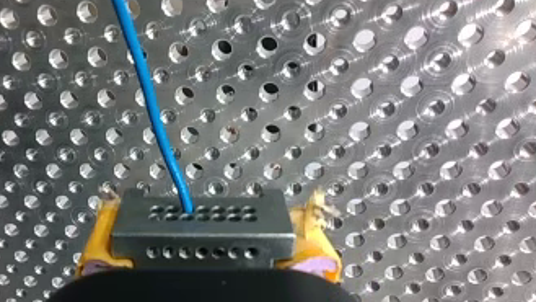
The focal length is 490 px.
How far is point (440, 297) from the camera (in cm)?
25.9
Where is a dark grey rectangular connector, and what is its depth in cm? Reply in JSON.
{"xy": [237, 234], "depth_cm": 11.5}
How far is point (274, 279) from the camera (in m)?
0.084
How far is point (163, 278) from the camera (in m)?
0.085
